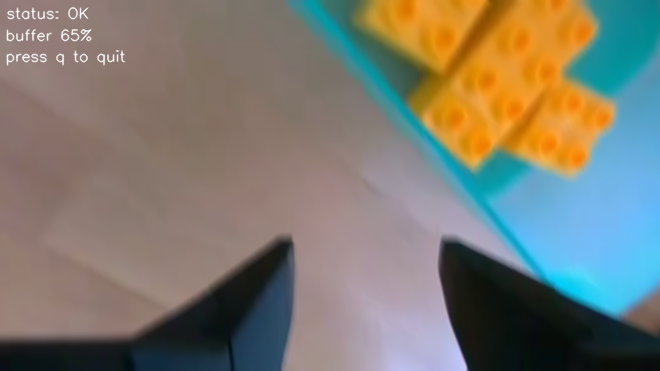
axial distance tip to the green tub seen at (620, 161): 9 cm
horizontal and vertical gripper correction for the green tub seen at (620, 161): Right by 14 cm, up by 0 cm
